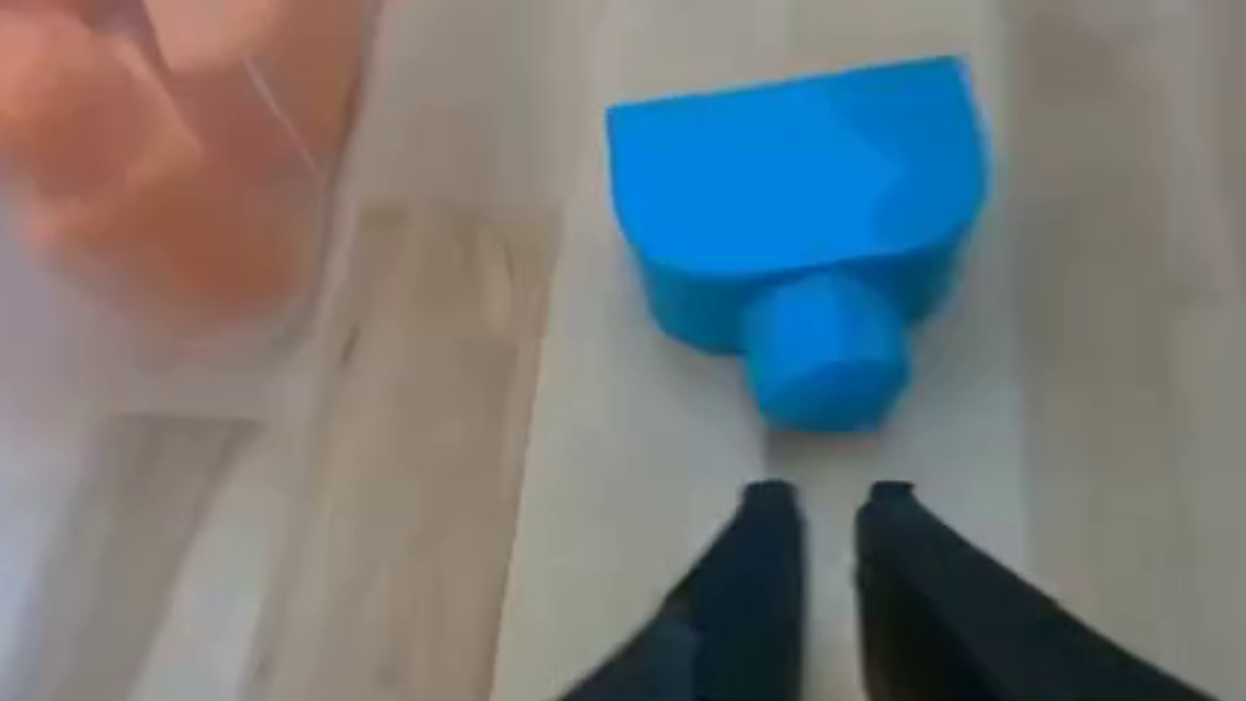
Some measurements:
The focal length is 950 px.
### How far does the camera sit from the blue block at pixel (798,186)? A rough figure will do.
About 0.16 meters.

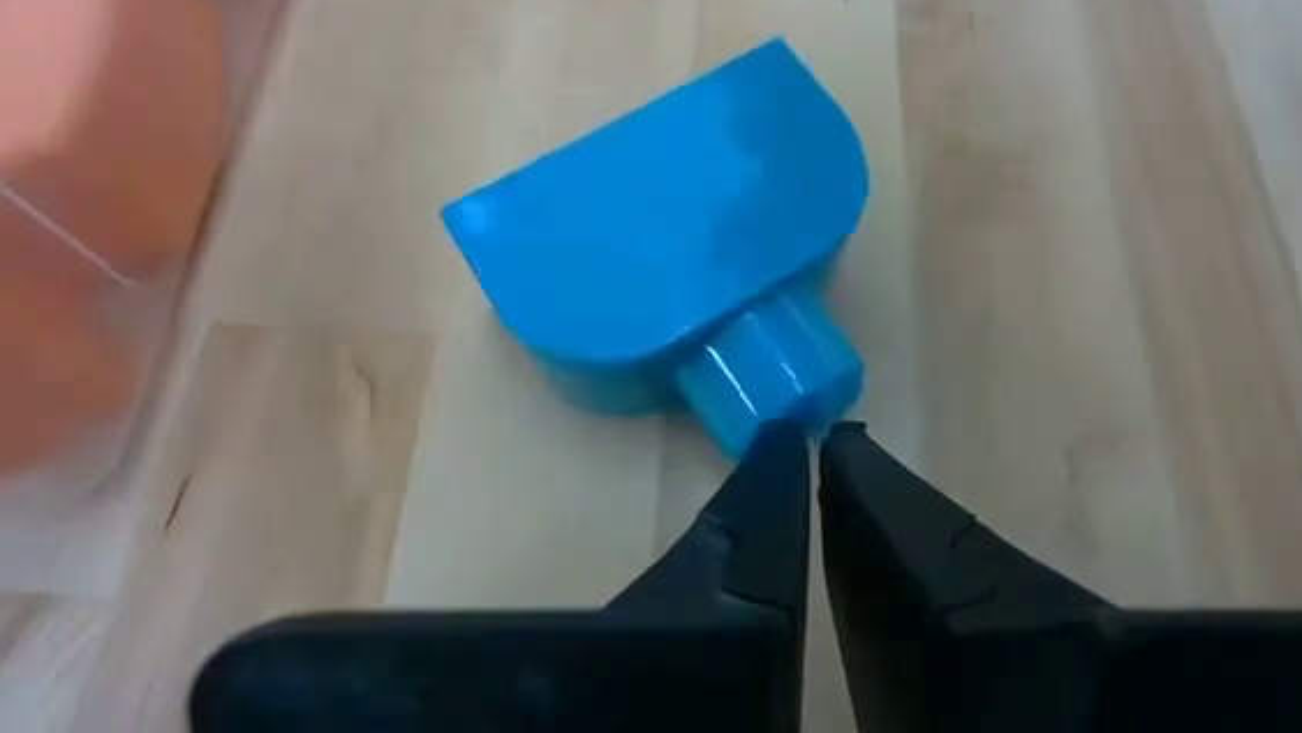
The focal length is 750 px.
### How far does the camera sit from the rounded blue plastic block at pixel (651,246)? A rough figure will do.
About 0.11 meters.

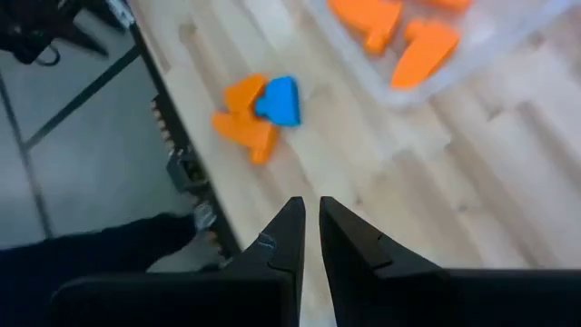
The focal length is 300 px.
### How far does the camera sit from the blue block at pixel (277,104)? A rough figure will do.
About 0.39 meters.

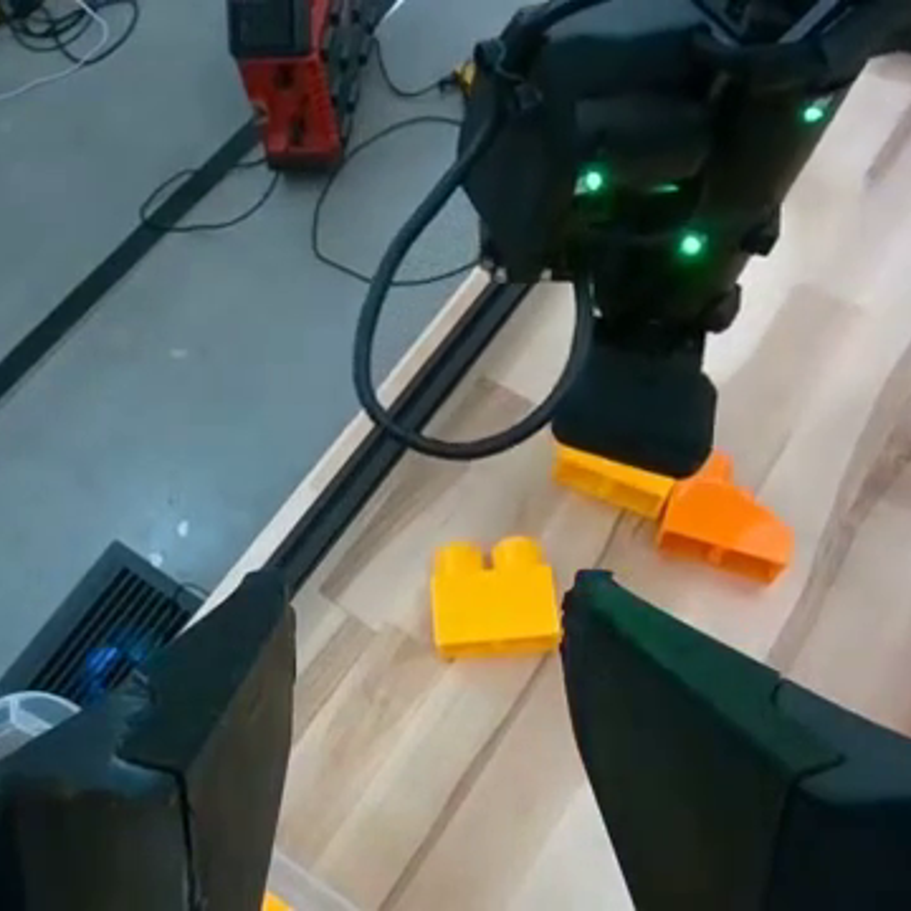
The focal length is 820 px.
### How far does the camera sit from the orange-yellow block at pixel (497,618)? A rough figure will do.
About 0.42 meters.

